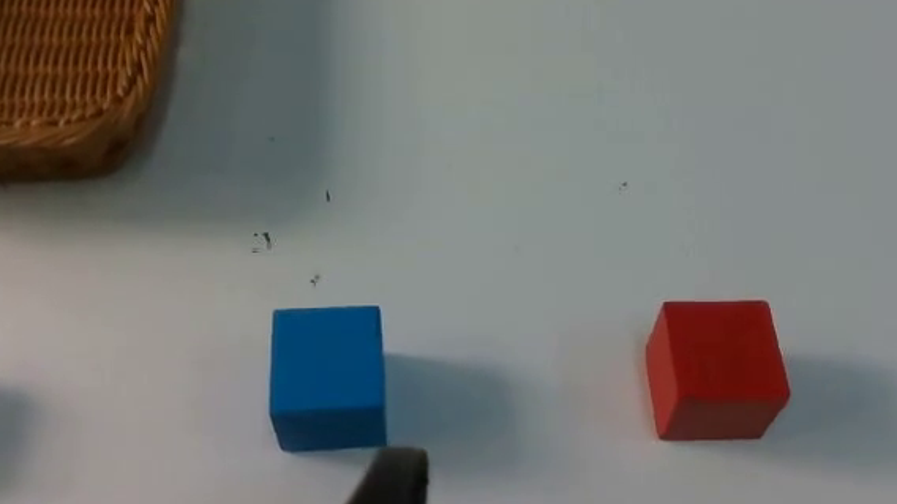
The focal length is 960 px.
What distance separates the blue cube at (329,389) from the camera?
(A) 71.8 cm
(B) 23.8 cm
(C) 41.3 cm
C
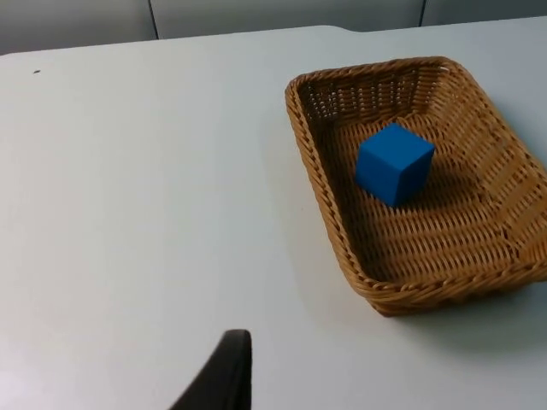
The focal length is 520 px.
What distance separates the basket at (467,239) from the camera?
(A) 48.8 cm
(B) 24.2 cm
A
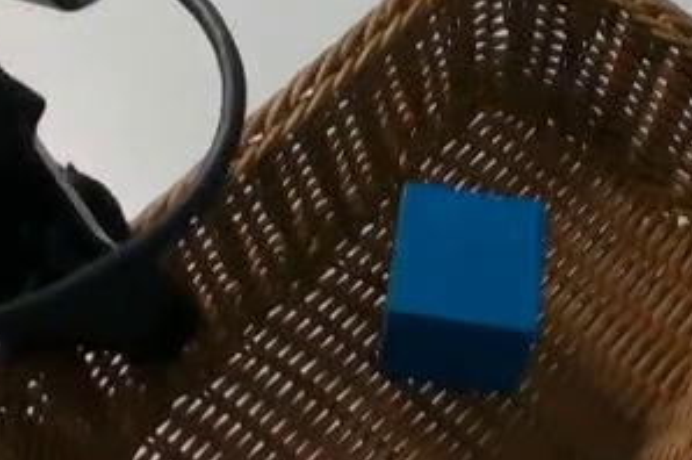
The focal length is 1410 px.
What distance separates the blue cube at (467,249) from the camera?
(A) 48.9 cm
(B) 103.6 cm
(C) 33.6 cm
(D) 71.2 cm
A
